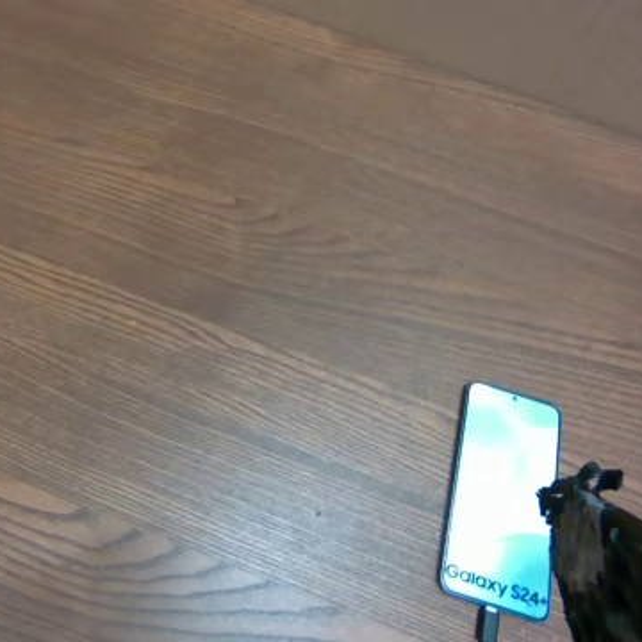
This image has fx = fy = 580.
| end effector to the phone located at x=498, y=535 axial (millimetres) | 228 |
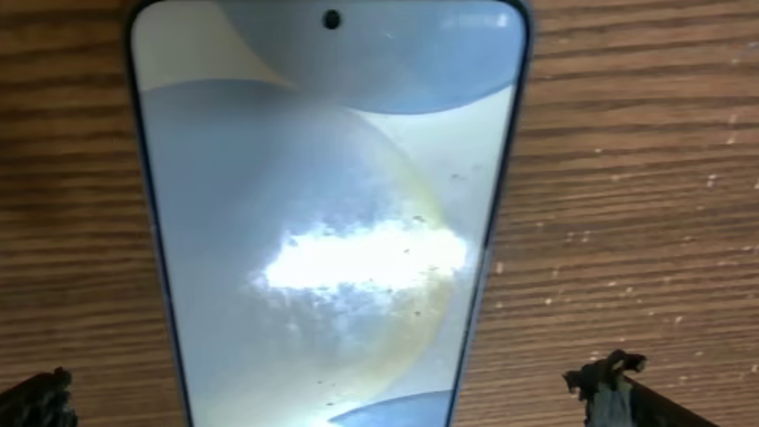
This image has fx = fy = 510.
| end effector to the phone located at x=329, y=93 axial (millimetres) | 28 |
